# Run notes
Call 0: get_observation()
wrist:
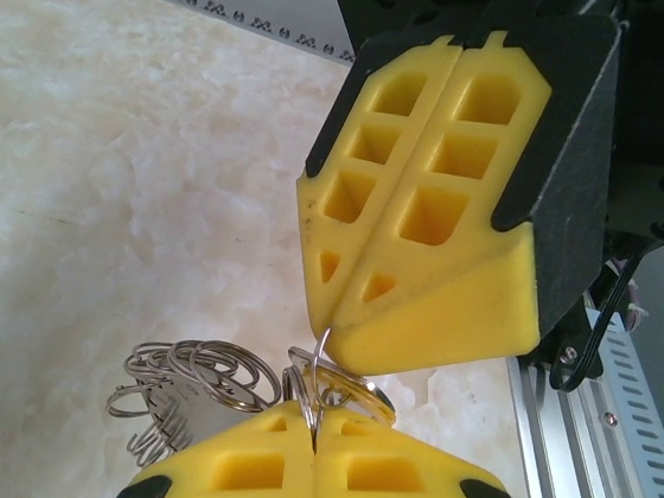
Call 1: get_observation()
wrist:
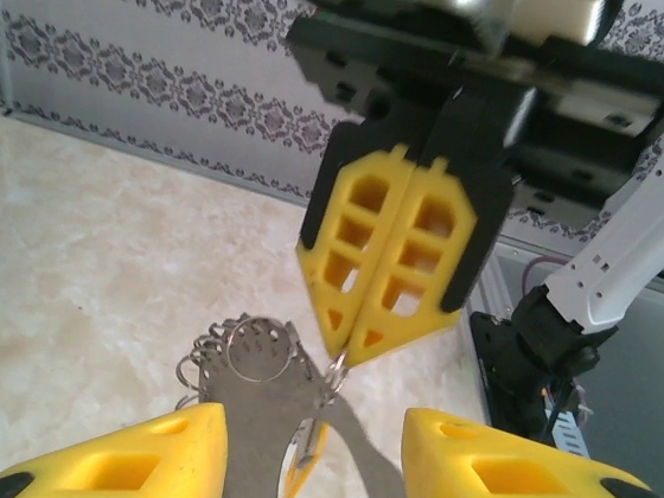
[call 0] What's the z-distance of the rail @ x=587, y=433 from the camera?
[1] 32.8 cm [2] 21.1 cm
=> [1] 32.8 cm
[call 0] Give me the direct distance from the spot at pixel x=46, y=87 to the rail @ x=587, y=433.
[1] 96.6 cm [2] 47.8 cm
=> [2] 47.8 cm
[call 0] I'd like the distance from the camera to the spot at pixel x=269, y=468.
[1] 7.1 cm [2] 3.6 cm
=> [1] 7.1 cm
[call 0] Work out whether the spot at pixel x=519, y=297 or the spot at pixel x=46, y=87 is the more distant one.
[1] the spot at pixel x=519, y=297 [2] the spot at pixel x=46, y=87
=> [2] the spot at pixel x=46, y=87
